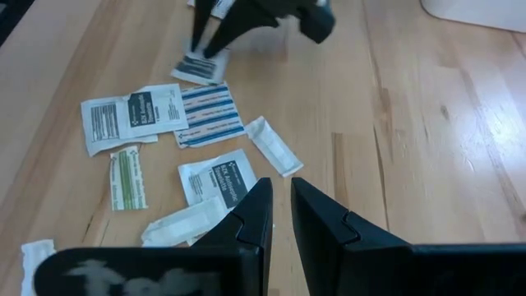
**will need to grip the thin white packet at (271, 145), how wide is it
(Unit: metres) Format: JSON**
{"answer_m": 0.022}

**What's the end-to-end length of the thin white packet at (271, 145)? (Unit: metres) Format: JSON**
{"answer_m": 0.059}

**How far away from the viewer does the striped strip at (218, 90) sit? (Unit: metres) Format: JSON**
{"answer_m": 0.257}

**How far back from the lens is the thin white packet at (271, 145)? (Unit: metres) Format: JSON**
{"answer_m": 0.238}

